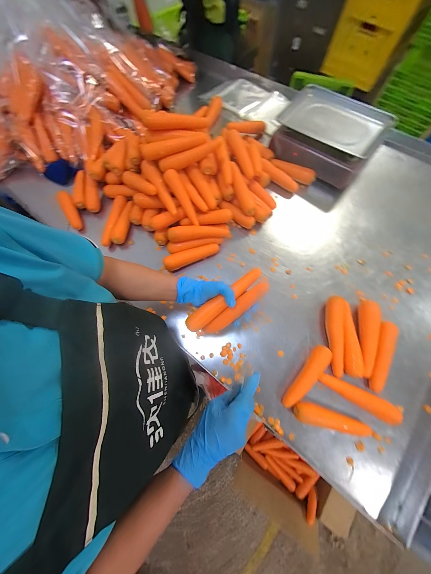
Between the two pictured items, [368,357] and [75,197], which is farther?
[75,197]

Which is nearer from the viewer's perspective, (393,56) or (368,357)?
(368,357)

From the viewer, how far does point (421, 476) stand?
0.409 metres

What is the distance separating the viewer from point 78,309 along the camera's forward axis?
8.64 inches

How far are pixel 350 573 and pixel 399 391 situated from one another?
3.937 feet

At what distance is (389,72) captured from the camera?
1.265 meters

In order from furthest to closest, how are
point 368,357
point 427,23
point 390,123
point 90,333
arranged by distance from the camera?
point 427,23, point 390,123, point 368,357, point 90,333

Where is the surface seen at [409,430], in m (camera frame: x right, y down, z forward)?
(0.452, 0.334, 0.449)

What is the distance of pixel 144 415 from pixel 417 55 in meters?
2.229

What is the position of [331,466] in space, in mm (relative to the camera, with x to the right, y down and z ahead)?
(259, 399, 427)

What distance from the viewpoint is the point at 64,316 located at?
0.205 m

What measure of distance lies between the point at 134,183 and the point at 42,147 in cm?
41.9

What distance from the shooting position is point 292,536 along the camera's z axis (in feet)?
2.977

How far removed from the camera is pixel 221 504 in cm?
102.5

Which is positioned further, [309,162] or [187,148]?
[309,162]

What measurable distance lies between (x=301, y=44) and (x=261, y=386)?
2.304 m

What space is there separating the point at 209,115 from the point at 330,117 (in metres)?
0.477

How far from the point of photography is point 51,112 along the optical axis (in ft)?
2.298

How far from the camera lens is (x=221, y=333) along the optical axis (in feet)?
1.769

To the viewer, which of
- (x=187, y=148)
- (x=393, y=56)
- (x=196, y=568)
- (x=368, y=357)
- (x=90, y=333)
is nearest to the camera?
(x=90, y=333)

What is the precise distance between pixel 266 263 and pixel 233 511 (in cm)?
132.2

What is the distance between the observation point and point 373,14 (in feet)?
3.660

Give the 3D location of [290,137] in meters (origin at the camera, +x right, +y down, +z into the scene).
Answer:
(0.261, -0.518, 0.666)
